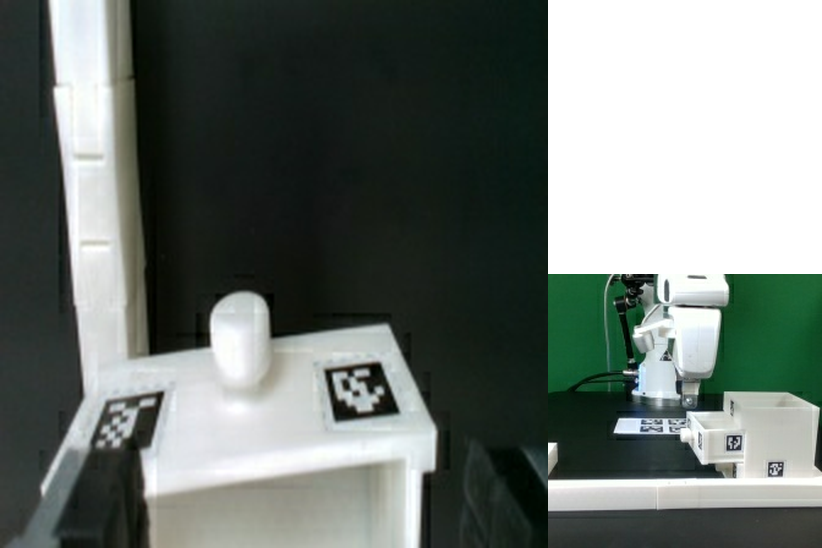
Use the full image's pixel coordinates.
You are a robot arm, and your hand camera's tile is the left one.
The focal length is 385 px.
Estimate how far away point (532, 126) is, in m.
0.19
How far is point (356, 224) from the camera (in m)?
0.19
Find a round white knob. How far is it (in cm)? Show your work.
Pixel: (240, 338)
Opposite edges: (211, 341), (270, 341)
Size in the image = 270 − 211 = 59 px
Actual size ≈ 1.8 cm
Distance from the camera = focal length × actual size / size in the image = 385 × 1.8 / 59 = 11.7 cm
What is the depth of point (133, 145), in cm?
17.5
